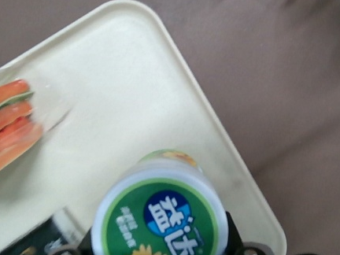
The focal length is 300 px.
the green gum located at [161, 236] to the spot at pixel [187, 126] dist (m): 0.143
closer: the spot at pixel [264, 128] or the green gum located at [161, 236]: green gum located at [161, 236]
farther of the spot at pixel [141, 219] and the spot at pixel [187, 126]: spot at pixel [187, 126]
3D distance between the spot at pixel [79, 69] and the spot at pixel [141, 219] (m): 0.170
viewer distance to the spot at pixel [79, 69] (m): 0.254
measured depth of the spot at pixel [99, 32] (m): 0.250
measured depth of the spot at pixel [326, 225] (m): 0.263
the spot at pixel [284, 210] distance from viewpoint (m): 0.263
